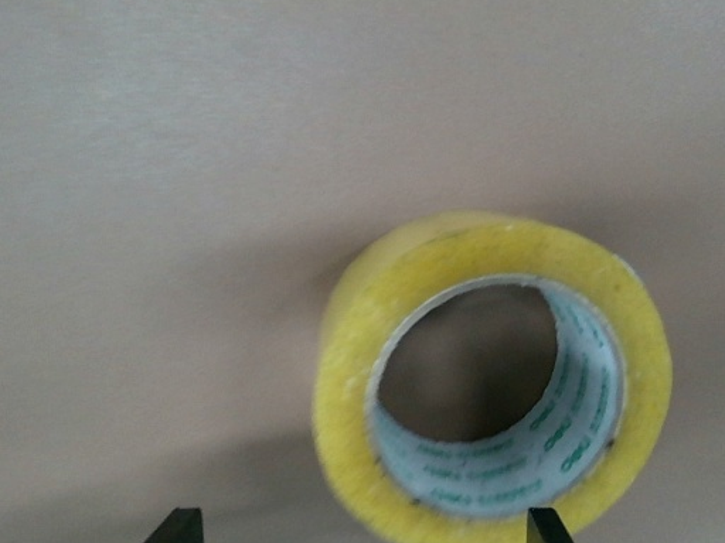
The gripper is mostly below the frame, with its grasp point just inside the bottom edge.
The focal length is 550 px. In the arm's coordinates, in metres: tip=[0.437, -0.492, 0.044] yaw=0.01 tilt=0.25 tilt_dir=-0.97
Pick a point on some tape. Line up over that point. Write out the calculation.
Tape: at (448, 501)
Where the gripper would land: (366, 520)
Gap right in the picture ≈ 0.027 m
Gap up in the picture ≈ -0.001 m
Picture right, in the arm's axes = (cos(yaw), sin(yaw)) = (cos(0.01), sin(0.01)) = (1.000, 0.010)
Picture up, in the arm's axes = (-sin(yaw), cos(yaw)) = (-0.010, 1.000)
Move = gap right · picture right + gap up · picture up = 0.027 · (1.000, 0.010) + (-0.001) · (-0.010, 1.000) = (0.027, -0.001) m
New position = tip + move = (0.437, -0.492) + (0.027, -0.001) = (0.464, -0.493) m
Length of the move = √(0.027² + (-0.001)²) = 0.027 m
Lined up already (within 0.02 m)? 0.027 ≥ 0.02, so no
